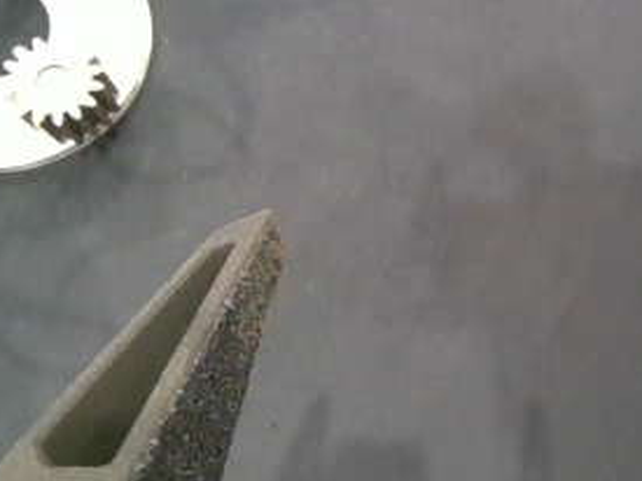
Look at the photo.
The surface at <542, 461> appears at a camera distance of 34 centimeters.
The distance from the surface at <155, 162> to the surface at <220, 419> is 30 centimeters.
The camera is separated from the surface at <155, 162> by 39 centimeters.
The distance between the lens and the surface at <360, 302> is 37 centimeters.
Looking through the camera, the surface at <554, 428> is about 35 centimeters away.
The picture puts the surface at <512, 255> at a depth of 37 centimeters.
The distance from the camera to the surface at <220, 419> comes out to 10 centimeters.
